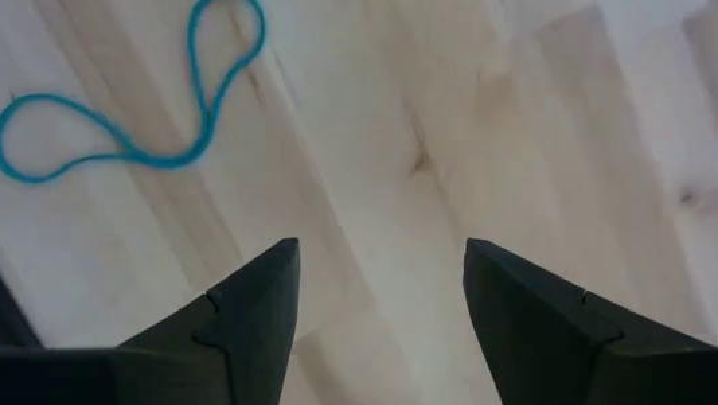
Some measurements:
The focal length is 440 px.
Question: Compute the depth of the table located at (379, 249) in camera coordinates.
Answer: The table located at (379, 249) sits about 7.5 inches away.

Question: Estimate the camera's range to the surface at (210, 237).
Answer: 7.3 inches from the camera.

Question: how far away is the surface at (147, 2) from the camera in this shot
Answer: 6.5 inches from the camera.

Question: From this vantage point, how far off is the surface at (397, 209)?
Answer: It's roughly 7.4 inches from the lens.

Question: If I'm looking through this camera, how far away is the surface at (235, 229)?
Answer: Maybe 7.3 inches.

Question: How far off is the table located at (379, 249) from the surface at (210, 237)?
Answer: About 2.8 inches.

